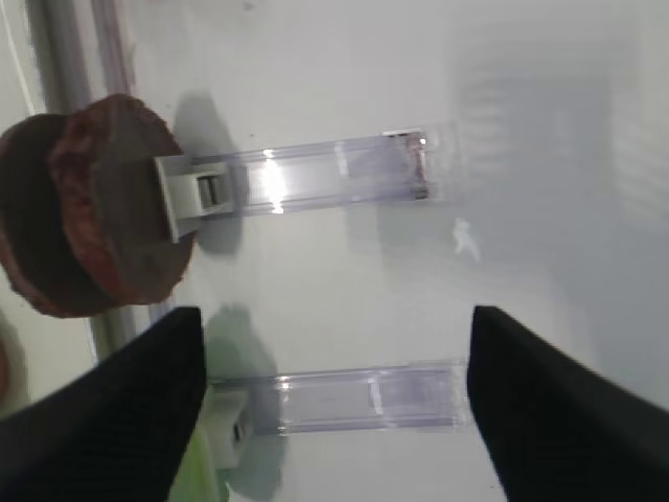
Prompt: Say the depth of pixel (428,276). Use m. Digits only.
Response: 0.270

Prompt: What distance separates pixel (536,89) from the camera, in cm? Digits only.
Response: 24.9

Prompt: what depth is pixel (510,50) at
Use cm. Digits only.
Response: 24.7

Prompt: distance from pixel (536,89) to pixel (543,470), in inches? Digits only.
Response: 8.1

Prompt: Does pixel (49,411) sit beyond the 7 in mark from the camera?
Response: No

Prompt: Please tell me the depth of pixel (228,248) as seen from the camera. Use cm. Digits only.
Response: 27.9

